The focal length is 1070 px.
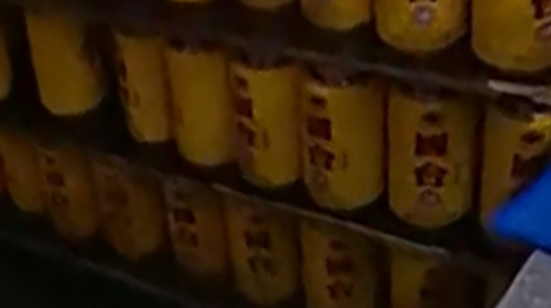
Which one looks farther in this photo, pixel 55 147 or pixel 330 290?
pixel 55 147

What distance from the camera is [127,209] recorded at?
1382mm

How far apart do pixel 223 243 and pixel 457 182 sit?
0.35 metres

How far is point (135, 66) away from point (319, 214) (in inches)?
10.76

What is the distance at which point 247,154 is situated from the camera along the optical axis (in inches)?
47.34

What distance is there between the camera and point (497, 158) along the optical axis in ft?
3.43

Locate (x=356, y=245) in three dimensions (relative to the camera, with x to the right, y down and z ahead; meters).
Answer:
(0.087, 0.099, 1.172)

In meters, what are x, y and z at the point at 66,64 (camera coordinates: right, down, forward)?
(-0.260, -0.112, 1.314)

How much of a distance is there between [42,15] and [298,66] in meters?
0.39

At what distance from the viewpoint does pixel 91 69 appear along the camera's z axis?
129.0 centimetres

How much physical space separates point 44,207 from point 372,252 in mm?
537

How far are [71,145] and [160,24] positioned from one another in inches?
11.15

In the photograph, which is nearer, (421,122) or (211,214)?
(421,122)

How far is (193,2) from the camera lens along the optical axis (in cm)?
114.5

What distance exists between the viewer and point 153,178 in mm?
1316

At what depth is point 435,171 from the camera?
3.510ft

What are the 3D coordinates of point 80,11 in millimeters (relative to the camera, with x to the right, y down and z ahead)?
(-230, -168, 1251)

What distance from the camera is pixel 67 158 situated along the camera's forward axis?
1386 millimetres

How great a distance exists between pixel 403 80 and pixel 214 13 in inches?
8.92

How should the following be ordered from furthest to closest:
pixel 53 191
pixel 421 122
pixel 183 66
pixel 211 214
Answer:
1. pixel 53 191
2. pixel 211 214
3. pixel 183 66
4. pixel 421 122

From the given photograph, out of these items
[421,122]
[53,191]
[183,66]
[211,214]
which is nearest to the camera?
[421,122]

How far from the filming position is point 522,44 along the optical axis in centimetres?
101.6

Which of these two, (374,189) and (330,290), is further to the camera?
(330,290)
